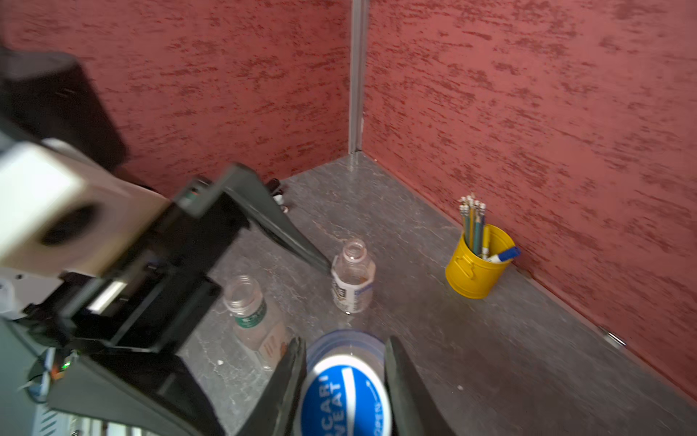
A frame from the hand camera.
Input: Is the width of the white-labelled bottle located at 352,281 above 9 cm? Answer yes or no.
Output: no
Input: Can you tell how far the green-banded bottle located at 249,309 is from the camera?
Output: 28.7 cm
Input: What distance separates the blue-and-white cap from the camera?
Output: 7.9 cm
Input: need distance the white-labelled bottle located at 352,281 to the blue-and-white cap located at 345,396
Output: 25.4 cm
